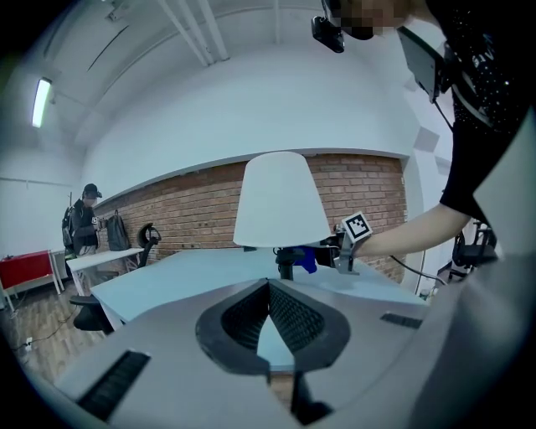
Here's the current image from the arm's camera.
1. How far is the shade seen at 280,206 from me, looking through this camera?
Depth: 210 millimeters.
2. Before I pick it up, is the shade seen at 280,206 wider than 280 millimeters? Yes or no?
No
